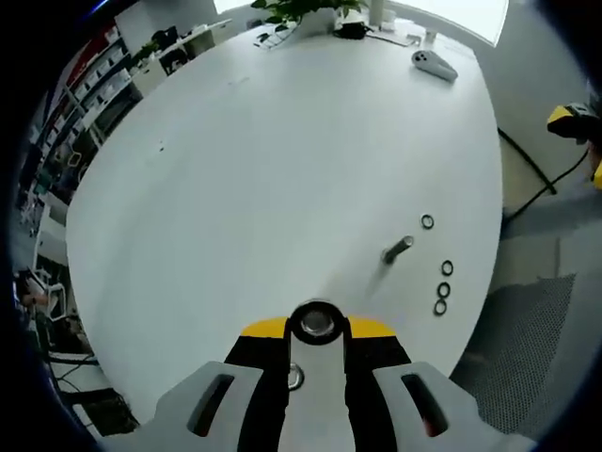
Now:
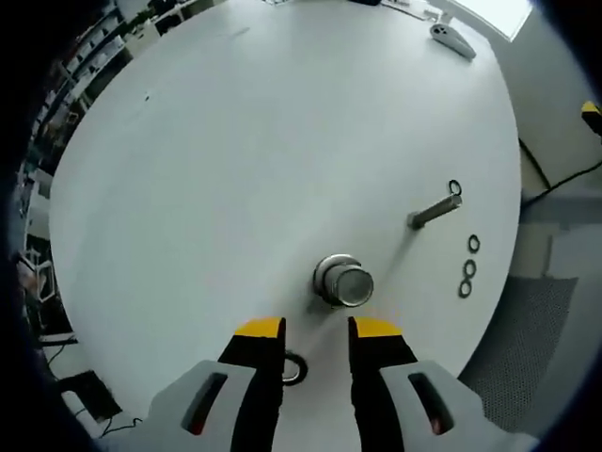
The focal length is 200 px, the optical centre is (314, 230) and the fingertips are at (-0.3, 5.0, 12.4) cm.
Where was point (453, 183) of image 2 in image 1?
[426, 217]
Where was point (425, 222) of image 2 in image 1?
[396, 255]
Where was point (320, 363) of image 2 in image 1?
[317, 372]
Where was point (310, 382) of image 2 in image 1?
[308, 390]
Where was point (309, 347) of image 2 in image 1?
[306, 359]
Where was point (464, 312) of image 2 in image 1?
[441, 328]
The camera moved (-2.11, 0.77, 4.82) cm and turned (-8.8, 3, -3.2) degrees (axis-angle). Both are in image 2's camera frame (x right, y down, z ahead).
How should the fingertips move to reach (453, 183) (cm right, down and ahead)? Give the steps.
Same point in image 1: (426, 217)
Lens distortion: too large to triangulate
Depth ≈ 16.8 cm
Right of the camera ≈ 14.6 cm
Down from the camera ≈ -4.9 cm
Offset = (right, down, depth) - fingertips = (14.6, -4.9, 16.8) - (-0.3, 5.0, 12.4) = (14.9, -9.9, 4.4) cm
Between the fingers? no
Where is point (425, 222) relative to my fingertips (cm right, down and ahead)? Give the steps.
Same point in image 1: (396, 255)
Lens distortion: too large to triangulate
Depth ≈ 14.4 cm
Right of the camera ≈ 9.0 cm
Down from the camera ≈ -0.6 cm
Offset = (right, down, depth) - fingertips = (9.0, -0.6, 14.4) - (-0.3, 5.0, 12.4) = (9.3, -5.6, 2.0) cm
Between the fingers? no
